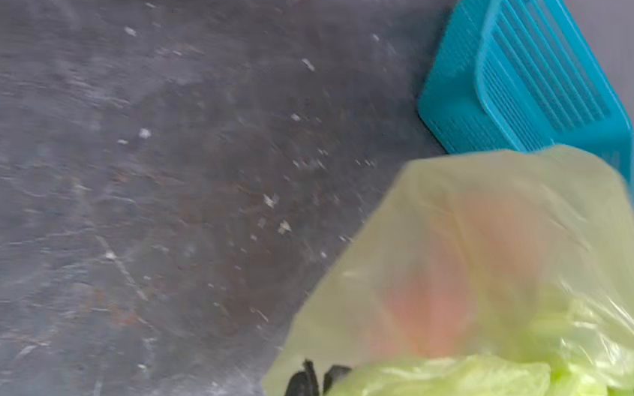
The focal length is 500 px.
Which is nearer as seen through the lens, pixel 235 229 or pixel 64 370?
pixel 64 370

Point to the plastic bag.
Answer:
(497, 251)

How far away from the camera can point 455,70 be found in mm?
487

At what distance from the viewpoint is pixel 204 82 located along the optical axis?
15.04 inches

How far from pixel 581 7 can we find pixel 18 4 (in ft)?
2.574

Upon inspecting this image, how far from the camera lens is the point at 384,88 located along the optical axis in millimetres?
521

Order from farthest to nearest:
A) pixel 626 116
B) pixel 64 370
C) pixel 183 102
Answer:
pixel 626 116
pixel 183 102
pixel 64 370

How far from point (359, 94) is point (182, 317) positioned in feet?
0.851

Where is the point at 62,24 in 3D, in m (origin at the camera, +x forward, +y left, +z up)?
(0.317, 0.166, 0.107)

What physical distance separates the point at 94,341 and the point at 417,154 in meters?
0.355

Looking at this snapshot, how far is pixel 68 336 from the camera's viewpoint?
0.308 metres

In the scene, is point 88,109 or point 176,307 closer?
point 88,109

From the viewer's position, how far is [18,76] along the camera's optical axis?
0.299m

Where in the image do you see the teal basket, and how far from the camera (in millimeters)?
(537,79), 708 millimeters

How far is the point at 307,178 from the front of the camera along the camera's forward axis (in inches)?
17.33

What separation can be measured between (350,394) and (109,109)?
0.296 metres

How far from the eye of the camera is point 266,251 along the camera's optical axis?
1.328 ft

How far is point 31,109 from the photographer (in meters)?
0.302

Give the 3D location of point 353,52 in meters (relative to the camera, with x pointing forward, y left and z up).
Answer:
(0.497, -0.037, 0.140)
